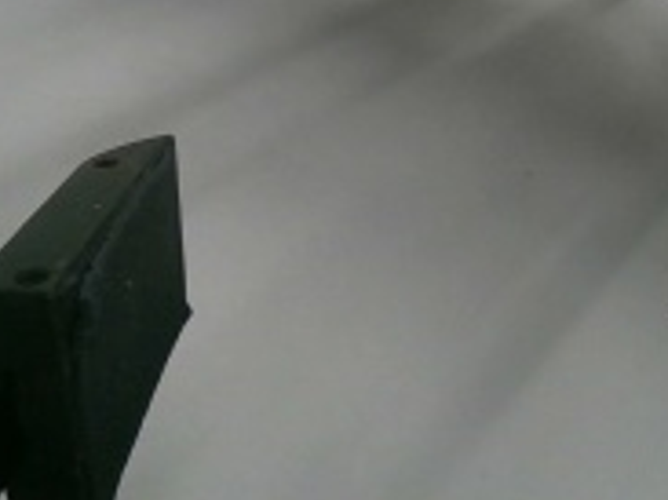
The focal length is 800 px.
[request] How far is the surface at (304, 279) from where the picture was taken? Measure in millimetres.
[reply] Estimated at 201 millimetres.
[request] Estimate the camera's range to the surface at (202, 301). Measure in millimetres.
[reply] That's 186 millimetres.
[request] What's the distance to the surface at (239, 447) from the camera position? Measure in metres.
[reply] Approximately 0.179 metres.
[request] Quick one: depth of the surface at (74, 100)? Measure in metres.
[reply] The surface at (74, 100) sits about 0.187 metres away.
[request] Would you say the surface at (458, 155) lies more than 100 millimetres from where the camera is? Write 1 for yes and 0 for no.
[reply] 1
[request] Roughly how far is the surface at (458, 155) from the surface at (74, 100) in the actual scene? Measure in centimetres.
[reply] About 11.4 centimetres apart.
